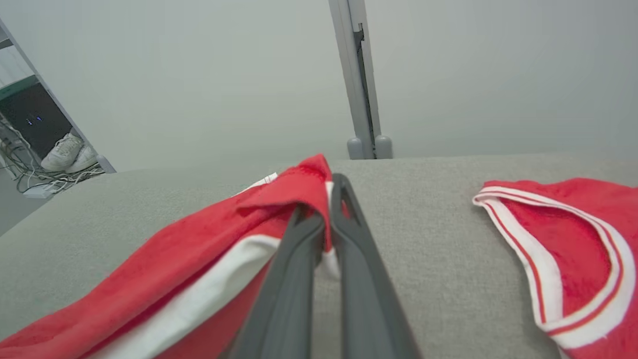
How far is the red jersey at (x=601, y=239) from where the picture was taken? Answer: It's roughly 20.0 centimetres from the lens.
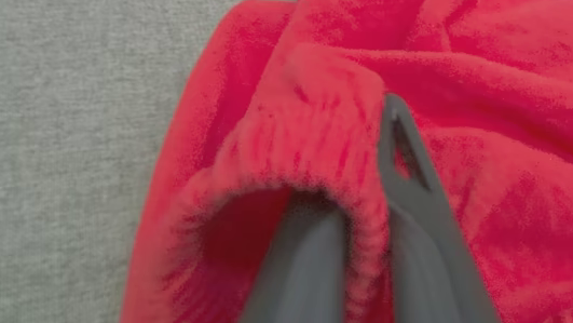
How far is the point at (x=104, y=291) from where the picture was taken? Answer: It's roughly 13.1 centimetres from the lens.
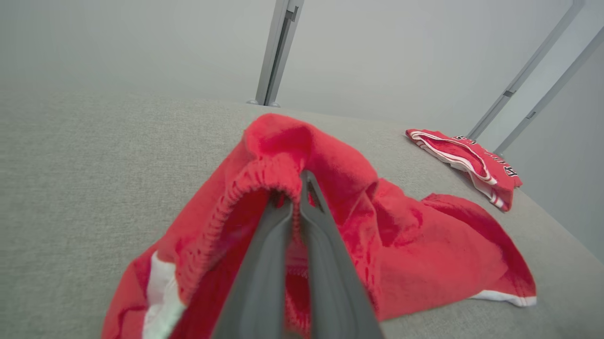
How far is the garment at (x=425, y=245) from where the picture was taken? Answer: It's roughly 20.5 centimetres from the lens.
